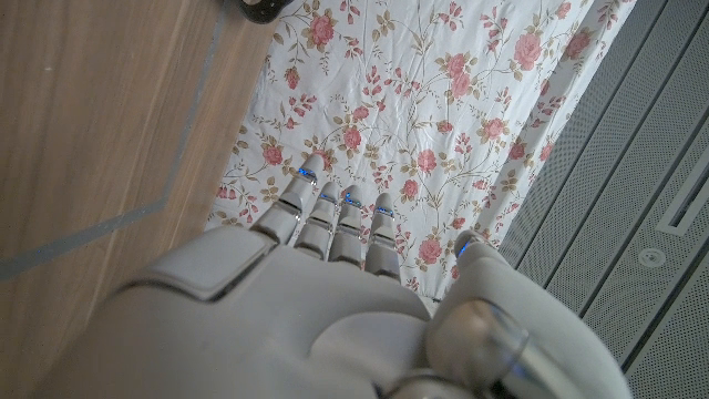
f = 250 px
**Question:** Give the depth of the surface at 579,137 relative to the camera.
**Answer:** 1.467 m

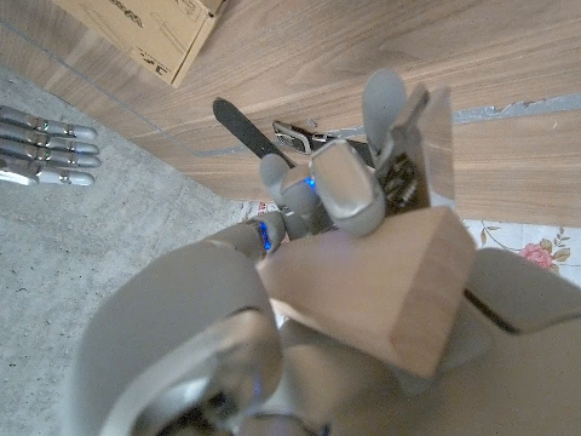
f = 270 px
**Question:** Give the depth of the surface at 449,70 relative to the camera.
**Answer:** 0.239 m

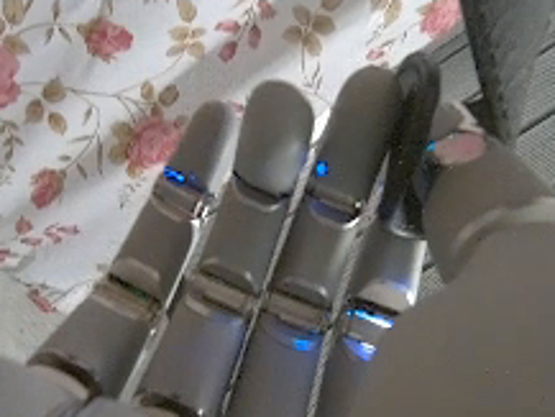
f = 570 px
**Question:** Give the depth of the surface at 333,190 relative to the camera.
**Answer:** 0.130 m

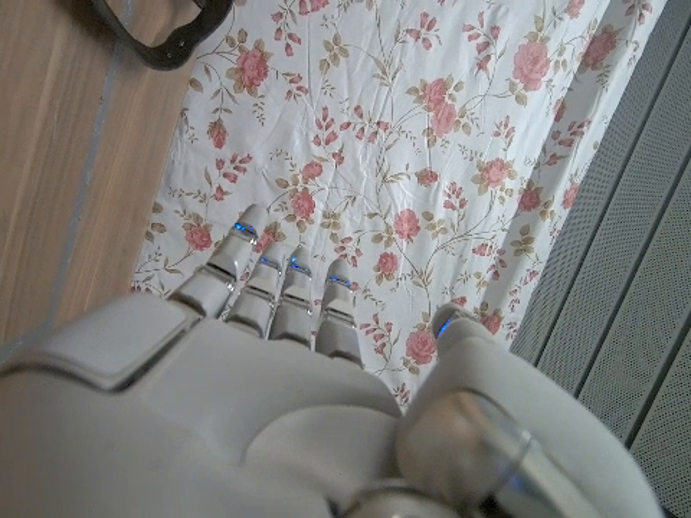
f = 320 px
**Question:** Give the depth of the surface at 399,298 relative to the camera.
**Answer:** 0.753 m

